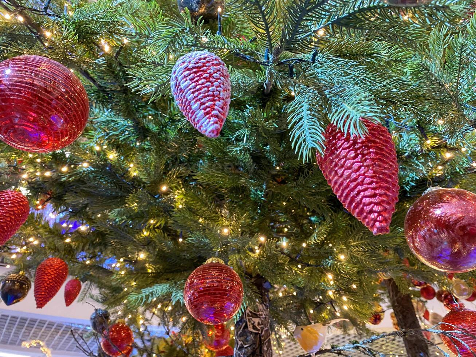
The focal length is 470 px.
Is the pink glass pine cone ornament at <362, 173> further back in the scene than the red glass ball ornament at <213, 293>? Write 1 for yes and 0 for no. 0
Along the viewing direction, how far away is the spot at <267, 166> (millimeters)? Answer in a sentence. The spot at <267, 166> appears at a camera distance of 954 mm.
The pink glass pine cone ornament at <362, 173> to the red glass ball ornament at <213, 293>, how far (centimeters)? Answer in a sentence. The pink glass pine cone ornament at <362, 173> and the red glass ball ornament at <213, 293> are 39 cm apart.
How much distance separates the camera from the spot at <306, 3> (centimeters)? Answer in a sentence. Relative to the camera, the spot at <306, 3> sits at a depth of 50 cm.
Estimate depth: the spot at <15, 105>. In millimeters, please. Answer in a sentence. Measured from the camera, the spot at <15, 105> is 574 mm away.
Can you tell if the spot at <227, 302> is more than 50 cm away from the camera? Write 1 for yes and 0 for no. 1
